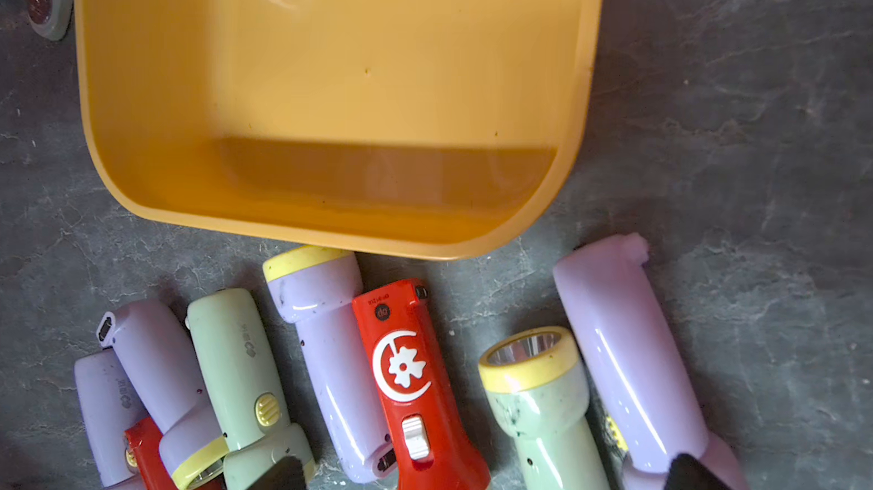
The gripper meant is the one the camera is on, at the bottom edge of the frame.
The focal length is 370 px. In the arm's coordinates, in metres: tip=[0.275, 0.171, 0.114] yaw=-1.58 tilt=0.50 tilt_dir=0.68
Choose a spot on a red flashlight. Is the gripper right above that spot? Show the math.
Red flashlight: pixel (414, 381)
Where the gripper would land: (531, 391)
Gap right in the picture ≈ -0.060 m
Gap up in the picture ≈ -0.009 m (measured in the arm's xy plane; from this camera angle, the point appears above the landing spot)
Picture right, in the arm's axes = (cos(yaw), sin(yaw)) = (cos(-1.58), sin(-1.58)) = (-0.009, -1.000)
Picture up, in the arm's axes = (-sin(yaw), cos(yaw)) = (1.000, -0.009)
Move = gap right × picture right + gap up × picture up = -0.060 × (-0.009, -1.000) + (-0.009) × (1.000, -0.009) = (-0.008, 0.060) m
Target = tip + move = (0.275, 0.171) + (-0.008, 0.060) = (0.267, 0.231) m
Length of the move = √((-0.008)² + 0.060²) = 0.061 m
Lined up (within 0.02 m)? 0.061 ≥ 0.02, so no
